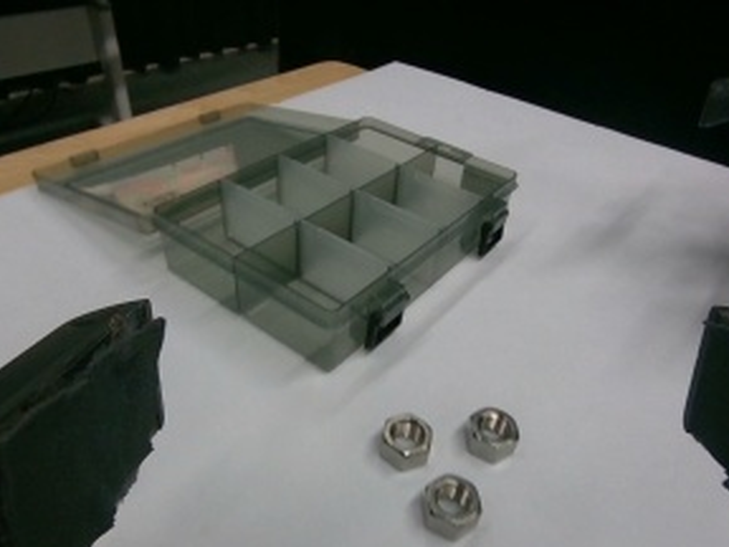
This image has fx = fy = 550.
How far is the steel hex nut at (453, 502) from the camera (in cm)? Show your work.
True span ≈ 2.3 cm
Opposite edges: (453, 477), (453, 538)
Span in the image = 538 − 477 = 61 px
Depth = focal length × true span ÷ span in the image = 550 × 2.3 ÷ 61 = 20.7 cm
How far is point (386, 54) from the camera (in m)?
0.872
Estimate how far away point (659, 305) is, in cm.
34.0
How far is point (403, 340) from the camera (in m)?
0.295
